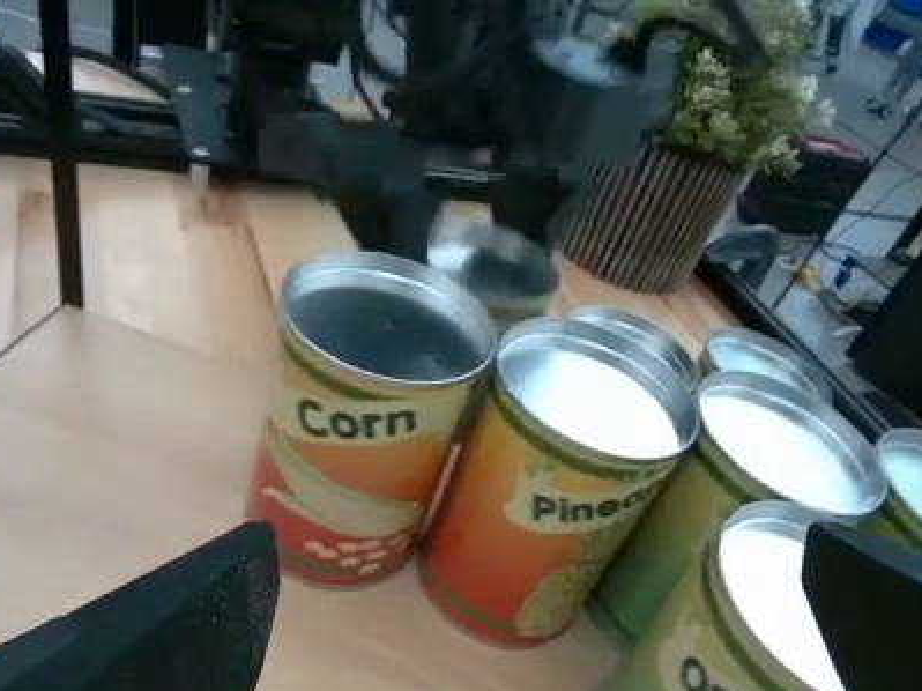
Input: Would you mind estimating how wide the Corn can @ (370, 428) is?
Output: 2.3 inches
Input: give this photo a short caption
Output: gripper's view of grouped food cans
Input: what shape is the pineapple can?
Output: it's a cylinder with a round, rimmed top.
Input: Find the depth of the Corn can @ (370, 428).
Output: 8.6 inches
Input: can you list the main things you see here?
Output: there are several labeled cans on a wooden surface, a potted plant, some dark robotic-looking equipment with cables, and dark gripper fingers at the bottom edges.
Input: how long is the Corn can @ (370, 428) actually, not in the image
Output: 4.6 inches
